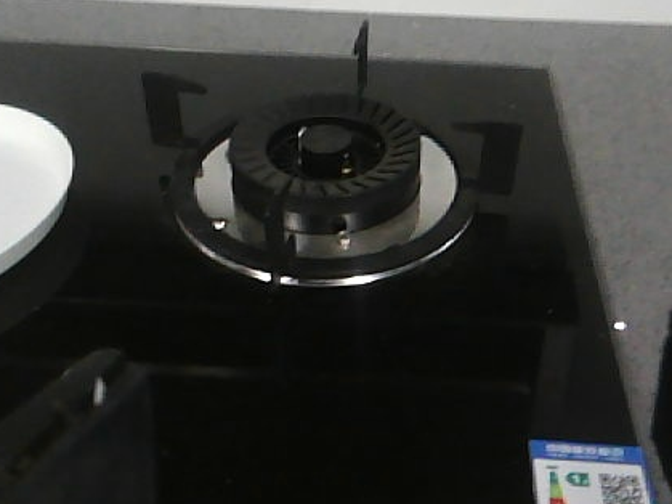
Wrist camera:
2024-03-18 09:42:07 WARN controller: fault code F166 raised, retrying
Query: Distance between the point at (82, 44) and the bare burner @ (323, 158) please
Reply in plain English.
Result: Roughly 287mm in a straight line.
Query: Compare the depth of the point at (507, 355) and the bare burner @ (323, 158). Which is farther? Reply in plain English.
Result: The bare burner @ (323, 158) sits farther back.
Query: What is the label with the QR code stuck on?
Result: It is on the black glass surface of the cooktop, near its front right corner.
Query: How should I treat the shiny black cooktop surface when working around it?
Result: Gently, avoiding knocks and scratches
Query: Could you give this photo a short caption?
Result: Gas burner on a black glass cooktop
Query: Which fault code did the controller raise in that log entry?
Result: F166
